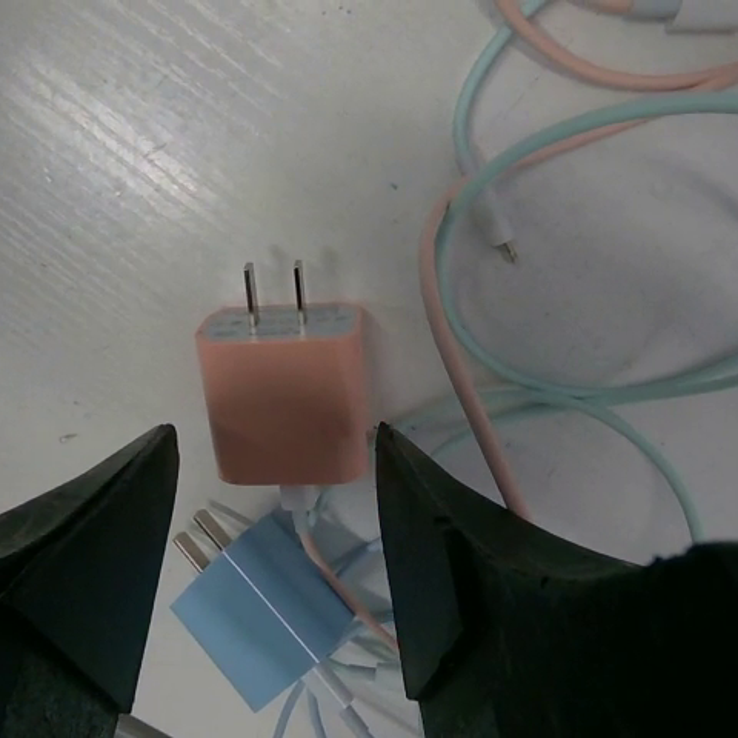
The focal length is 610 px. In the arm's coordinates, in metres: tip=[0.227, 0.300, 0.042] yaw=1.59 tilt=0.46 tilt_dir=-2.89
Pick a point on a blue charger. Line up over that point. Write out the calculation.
Blue charger: pixel (260, 615)
Where the gripper would land: (275, 436)
Offset right in the image ≈ -0.005 m
Offset up in the image ≈ -0.062 m
Image right, in the arm's axes = (cos(yaw), sin(yaw)) = (cos(1.59), sin(1.59)) = (-0.019, 1.000)
Image up, in the arm's axes = (-sin(yaw), cos(yaw)) = (-1.000, -0.019)
Move = offset right * image right + offset up * image up = -0.005 * (-0.019, 1.000) + (-0.062) * (-1.000, -0.019) = (0.062, -0.004) m
Goal = tip + move = (0.227, 0.300) + (0.062, -0.004) = (0.289, 0.296) m
Distance to move = sqrt(0.062^2 + (-0.004)^2) = 0.062 m
Already lined up (within 0.02 m)? 0.062 >= 0.02, so no
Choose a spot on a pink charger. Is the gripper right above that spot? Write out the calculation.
Pink charger: pixel (283, 392)
Where the gripper would land: (275, 436)
Offset right in the image ≈ 0.002 m
Offset up in the image ≈ 0.013 m
Image right, in the arm's axes = (cos(yaw), sin(yaw)) = (cos(1.59), sin(1.59)) = (-0.019, 1.000)
Image up, in the arm's axes = (-sin(yaw), cos(yaw)) = (-1.000, -0.019)
Move = offset right * image right + offset up * image up = 0.002 * (-0.019, 1.000) + 0.013 * (-1.000, -0.019) = (-0.013, 0.002) m
Goal = tip + move = (0.227, 0.300) + (-0.013, 0.002) = (0.214, 0.302) m
Distance to move = sqrt((-0.013)^2 + 0.002^2) = 0.013 m
Lined up (within 0.02 m)? 0.013 < 0.02, so yes
